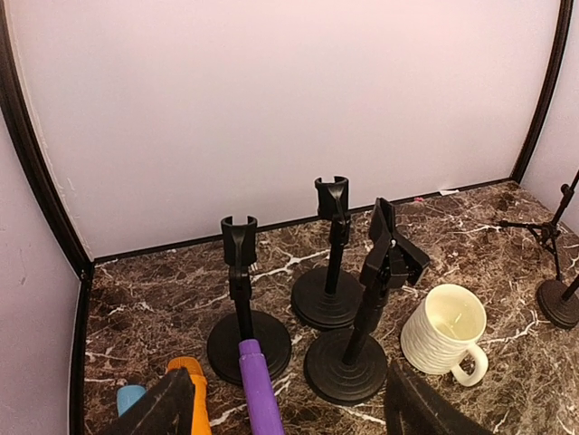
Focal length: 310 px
In the gripper's forward direction, the gap from the tips to the round-based stand at (272, 335) measures 23 centimetres.
From the hand's current position, the round-based stand at (272, 335) is to the left.
